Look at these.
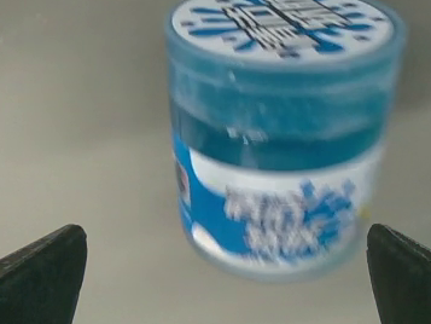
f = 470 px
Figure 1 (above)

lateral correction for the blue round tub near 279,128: right
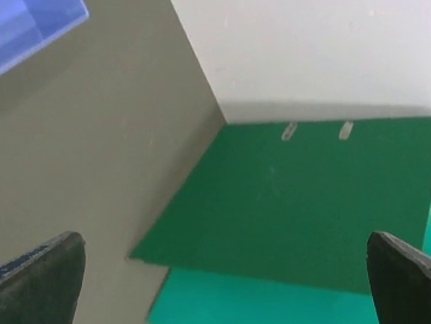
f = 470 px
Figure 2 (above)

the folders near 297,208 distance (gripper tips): 15 inches
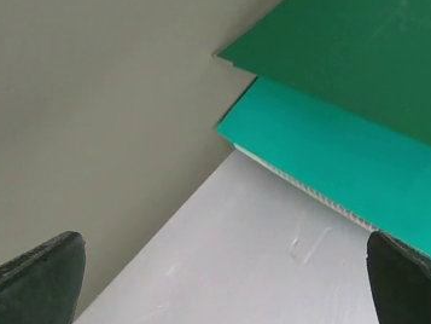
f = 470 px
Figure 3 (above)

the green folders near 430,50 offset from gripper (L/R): right 7 inches
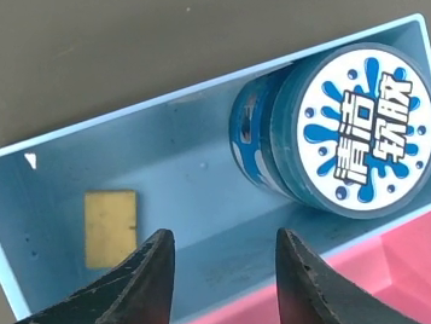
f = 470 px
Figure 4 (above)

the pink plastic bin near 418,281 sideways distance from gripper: right 4 inches
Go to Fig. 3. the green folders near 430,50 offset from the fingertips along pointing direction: 12 inches
